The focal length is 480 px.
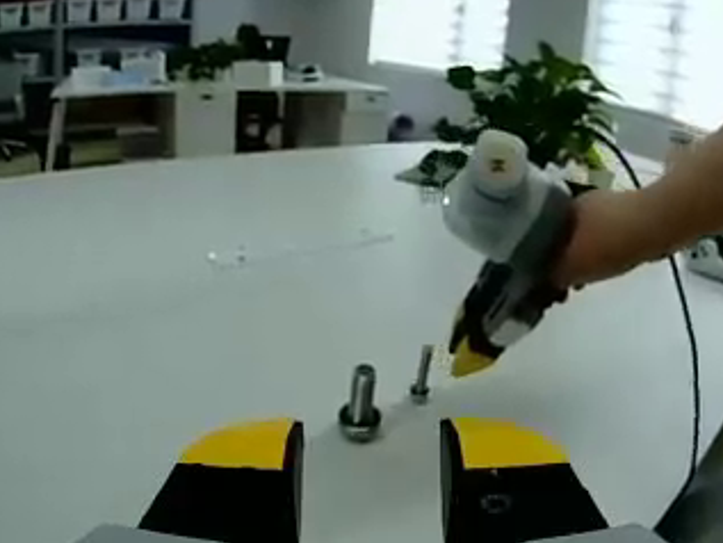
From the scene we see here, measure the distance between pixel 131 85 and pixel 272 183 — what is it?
2.542 m

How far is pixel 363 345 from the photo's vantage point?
1.714ft

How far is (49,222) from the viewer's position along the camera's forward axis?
725 millimetres

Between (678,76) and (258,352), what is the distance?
2.541 meters

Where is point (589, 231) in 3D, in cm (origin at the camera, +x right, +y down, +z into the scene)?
(14.9, -2.3, 29.0)

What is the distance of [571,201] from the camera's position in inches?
11.59

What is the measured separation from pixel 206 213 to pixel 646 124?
2345 millimetres

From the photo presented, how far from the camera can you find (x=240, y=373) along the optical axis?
457 millimetres

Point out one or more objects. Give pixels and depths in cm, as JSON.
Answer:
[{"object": "white table", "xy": [131, 313], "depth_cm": 52.3}]

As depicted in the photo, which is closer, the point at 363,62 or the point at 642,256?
the point at 642,256

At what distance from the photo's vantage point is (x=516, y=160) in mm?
276

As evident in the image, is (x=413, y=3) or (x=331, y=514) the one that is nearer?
(x=331, y=514)

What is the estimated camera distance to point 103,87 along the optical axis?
2.775 m

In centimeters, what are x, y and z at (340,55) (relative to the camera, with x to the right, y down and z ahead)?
(-23.4, -237.2, 495.7)

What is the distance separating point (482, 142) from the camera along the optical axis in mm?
287

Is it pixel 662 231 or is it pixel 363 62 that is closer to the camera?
pixel 662 231

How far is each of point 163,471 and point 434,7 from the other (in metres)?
4.141

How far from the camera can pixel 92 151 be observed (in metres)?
3.641
